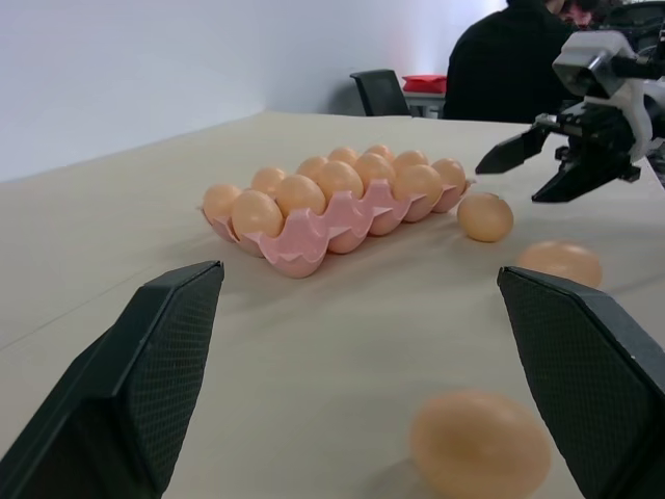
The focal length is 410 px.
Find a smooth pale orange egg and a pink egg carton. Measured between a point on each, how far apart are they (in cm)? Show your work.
Smooth pale orange egg: pixel (298, 192), depth ≈ 31.9 cm
Pink egg carton: pixel (338, 231), depth ≈ 29.8 cm
Difference in the image plane ≈ 4.3 cm
Depth difference = 31.9 - 29.8 = 2.1 cm
Straight-line distance = √(difference in the image plane² + depth difference²) = √(4.3² + 2.1²) = 4.8 cm
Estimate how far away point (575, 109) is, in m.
0.326
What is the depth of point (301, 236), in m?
0.293
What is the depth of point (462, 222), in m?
0.342
